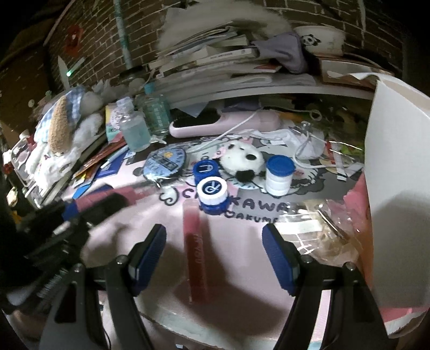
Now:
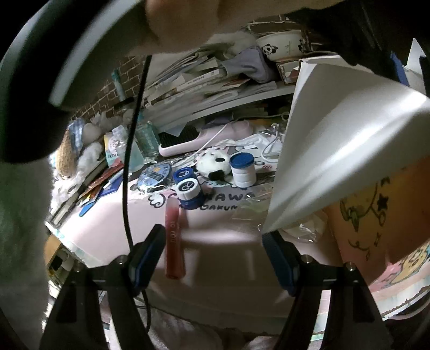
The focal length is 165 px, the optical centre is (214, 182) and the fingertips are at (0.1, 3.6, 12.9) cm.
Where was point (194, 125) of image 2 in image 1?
[215, 106]
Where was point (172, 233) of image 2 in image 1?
[196, 251]
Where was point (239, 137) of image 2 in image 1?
[265, 129]
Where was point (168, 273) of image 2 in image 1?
[191, 301]
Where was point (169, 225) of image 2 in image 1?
[192, 238]
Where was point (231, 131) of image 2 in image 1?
[258, 121]
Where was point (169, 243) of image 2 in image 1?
[193, 263]
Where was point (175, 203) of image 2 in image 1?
[195, 207]
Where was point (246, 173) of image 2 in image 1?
[283, 181]
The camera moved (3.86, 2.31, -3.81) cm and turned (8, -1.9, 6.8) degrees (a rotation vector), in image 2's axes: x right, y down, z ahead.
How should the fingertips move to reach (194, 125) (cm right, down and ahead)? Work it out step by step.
Match in image 1: (215, 106)
Lens distortion: small
Without the rotation = (215, 106) rotated by (-8, 1.9, -6.8) degrees = (213, 132)
Shift in x = 213 - 194 = 19 px
Pixels from centre = 213 - 214 = -1 px
Depth = (focal length * move right - pixels from centre * move ahead) / shift = (165 * 3.86 - (-1) * (-3.81)) / 19 = (636.9 - 3.81) / 19 = 633.09 / 19 = 33.3 cm
Right of the camera ≈ -4.3 cm
Down from the camera ≈ -12.1 cm
Offset = (right, down, depth) - fingertips = (-4.3, -12.1, 33.3) - (0.1, 3.6, 12.9) = (-4.4, -15.7, 20.4) cm
If I closed now, would that point be between the fingertips? no
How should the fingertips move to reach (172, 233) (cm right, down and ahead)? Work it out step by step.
Match in image 1: (196, 251)
Lens distortion: small
Without the rotation = (196, 251) rotated by (-8, 1.9, -6.8) degrees = (211, 281)
Shift in y = 281 - 233 = 48 px
Pixels from centre = 281 - 182 = 99 px
Depth = (focal length * move down - pixels from centre * move ahead) / shift = (165 * 2.31 - 99 * (-3.81)) / 48 = (381.15 - (-377.19)) / 48 = 758.34 / 48 = 15.8 cm
Right of the camera ≈ -4.3 cm
Down from the camera ≈ 5.2 cm
Offset = (right, down, depth) - fingertips = (-4.3, 5.2, 15.8) - (0.1, 3.6, 12.9) = (-4.4, 1.6, 2.9) cm
If I closed now, would that point be between the fingertips? no
